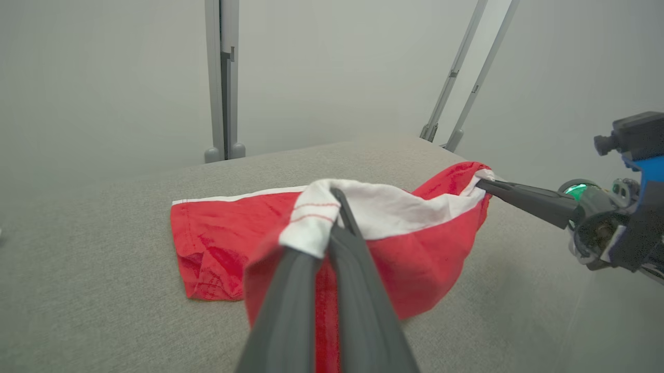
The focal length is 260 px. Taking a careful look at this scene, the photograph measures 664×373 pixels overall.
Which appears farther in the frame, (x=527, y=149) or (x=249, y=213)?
(x=527, y=149)

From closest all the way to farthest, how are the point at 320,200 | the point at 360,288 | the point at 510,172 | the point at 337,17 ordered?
the point at 360,288 → the point at 320,200 → the point at 337,17 → the point at 510,172

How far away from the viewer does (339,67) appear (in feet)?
2.674

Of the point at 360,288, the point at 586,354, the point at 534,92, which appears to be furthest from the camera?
the point at 534,92

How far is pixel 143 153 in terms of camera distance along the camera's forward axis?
0.599 m

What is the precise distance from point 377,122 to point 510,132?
0.578m

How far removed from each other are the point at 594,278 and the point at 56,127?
972mm

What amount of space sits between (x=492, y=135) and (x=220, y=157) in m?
1.138

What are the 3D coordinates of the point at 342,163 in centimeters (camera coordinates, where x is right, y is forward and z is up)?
(2.1, 48.5, 2.9)

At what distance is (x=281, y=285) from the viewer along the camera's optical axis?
65mm

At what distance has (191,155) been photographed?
672 mm

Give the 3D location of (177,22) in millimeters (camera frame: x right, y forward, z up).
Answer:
(-318, 513, 326)

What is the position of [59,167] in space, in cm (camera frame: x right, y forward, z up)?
(-57.3, 50.9, 2.4)

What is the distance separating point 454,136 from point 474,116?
0.132m

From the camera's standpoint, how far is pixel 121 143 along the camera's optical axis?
22.03 inches

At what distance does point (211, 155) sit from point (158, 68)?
0.797ft

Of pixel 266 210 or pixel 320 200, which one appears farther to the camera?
pixel 266 210

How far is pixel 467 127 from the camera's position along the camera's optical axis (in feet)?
4.060

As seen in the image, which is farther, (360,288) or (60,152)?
(60,152)

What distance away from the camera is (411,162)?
1.783 feet

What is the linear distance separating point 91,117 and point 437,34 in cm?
113.1

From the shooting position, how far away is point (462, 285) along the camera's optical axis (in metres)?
0.298

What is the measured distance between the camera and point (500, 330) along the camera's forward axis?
0.863ft
